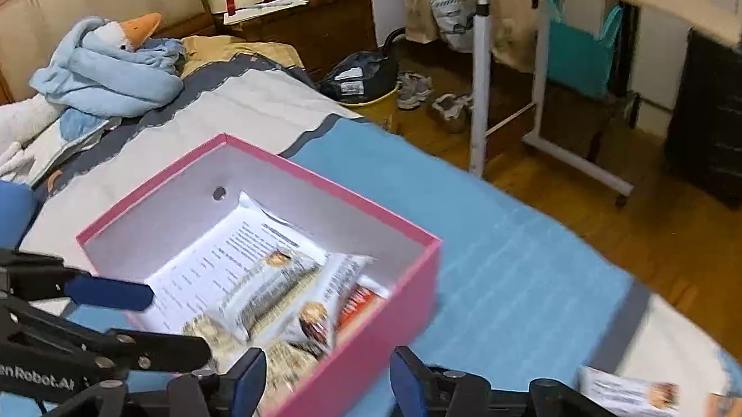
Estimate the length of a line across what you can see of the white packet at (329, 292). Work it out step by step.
Physical size ≈ 8.7 cm
Endpoints: (304, 349), (346, 254)
Size in the image = √((346 - 304)² + (349 - 254)²) = 104 px
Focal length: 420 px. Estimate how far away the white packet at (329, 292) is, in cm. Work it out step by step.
Depth = focal length · physical size / size in the image = 420 · 8.7 / 104 = 35.1 cm
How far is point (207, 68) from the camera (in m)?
0.916
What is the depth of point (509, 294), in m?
0.378
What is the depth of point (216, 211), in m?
0.502
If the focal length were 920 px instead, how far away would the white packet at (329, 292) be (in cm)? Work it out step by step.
Depth = focal length · physical size / size in the image = 920 · 8.7 / 104 = 77.0 cm
